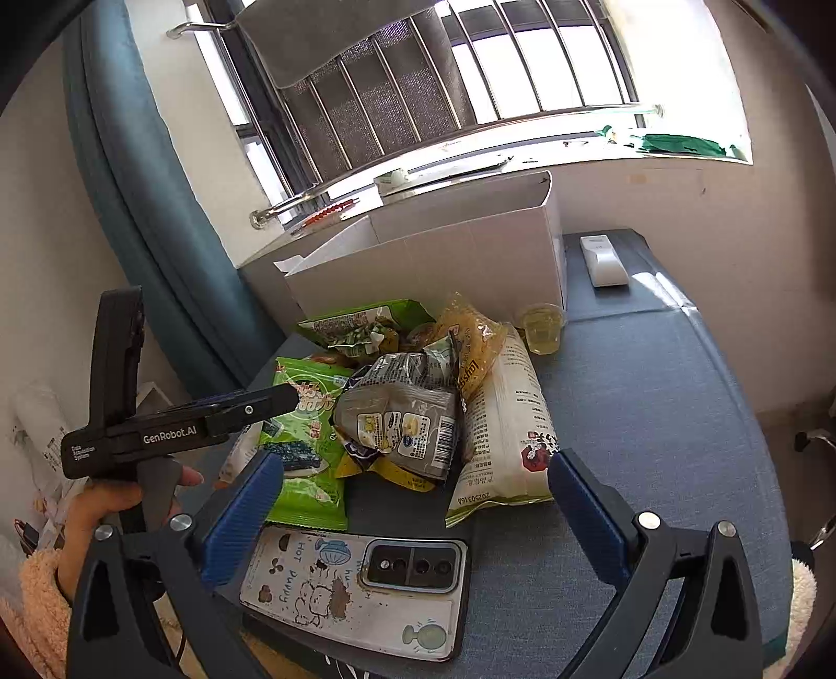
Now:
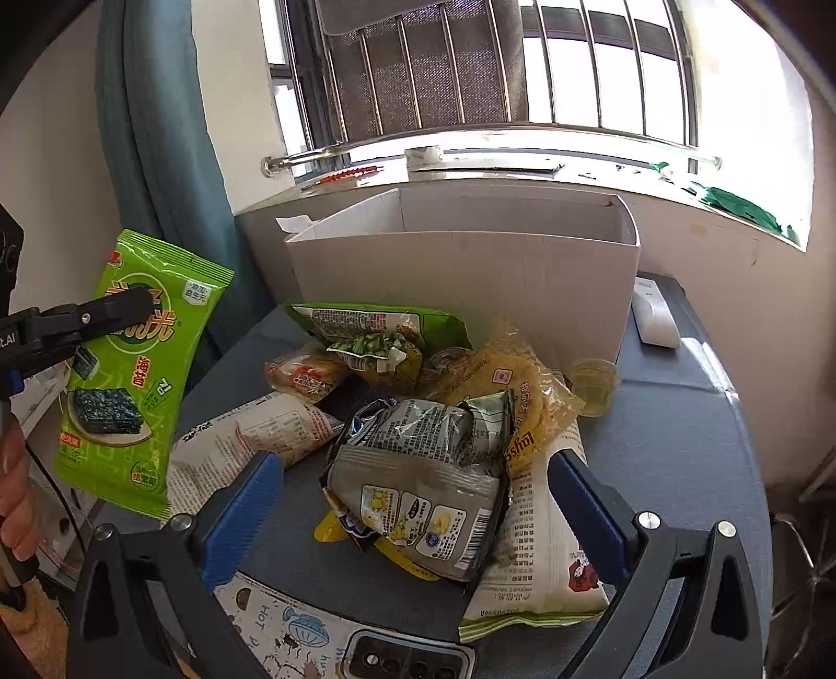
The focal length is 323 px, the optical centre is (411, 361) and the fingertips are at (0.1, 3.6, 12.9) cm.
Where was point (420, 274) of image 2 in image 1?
[387, 276]
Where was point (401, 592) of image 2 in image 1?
[403, 506]
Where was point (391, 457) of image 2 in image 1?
[372, 390]
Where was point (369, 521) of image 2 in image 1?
[364, 440]
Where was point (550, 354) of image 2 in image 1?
[503, 313]
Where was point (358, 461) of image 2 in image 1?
[351, 399]
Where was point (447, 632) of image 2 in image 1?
[440, 528]
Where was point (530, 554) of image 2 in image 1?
[486, 445]
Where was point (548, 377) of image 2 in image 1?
[482, 320]
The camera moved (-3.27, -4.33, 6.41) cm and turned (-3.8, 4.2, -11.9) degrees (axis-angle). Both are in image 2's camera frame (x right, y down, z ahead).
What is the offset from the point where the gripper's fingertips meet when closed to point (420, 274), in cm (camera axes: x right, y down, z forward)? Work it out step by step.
Match in image 1: (387, 276)
Lens distortion: small
Corrected for the turn = (387, 276) rotated by (3.8, -4.2, 11.9) degrees = (383, 246)
Shift in x = 383 - 420 = -37 px
Pixels from centre = 383 - 411 = -28 px
Depth = (focal length · move right - pixels from centre · move ahead) / shift = (323 · (-3.27) - (-28) · 6.41) / (-37) = (-1056.21 - (-179.48)) / (-37) = -876.73 / (-37) = 23.7 cm
Right of the camera ≈ 0.7 cm
Down from the camera ≈ -6.6 cm
Offset = (right, down, depth) - fingertips = (0.7, -6.6, 23.7) - (0.1, 3.6, 12.9) = (0.6, -10.2, 10.8) cm
Is that point where the fingertips would close? no
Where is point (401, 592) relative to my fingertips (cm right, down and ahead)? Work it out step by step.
Match in image 1: (403, 506)
Lens distortion: too large to triangulate
Estimated depth ≈ 14.2 cm
Right of the camera ≈ -0.6 cm
Down from the camera ≈ 12.6 cm
Offset = (right, down, depth) - fingertips = (-0.6, 12.6, 14.2) - (0.1, 3.6, 12.9) = (-0.7, 9.0, 1.3) cm
Is that point where the fingertips would close? no
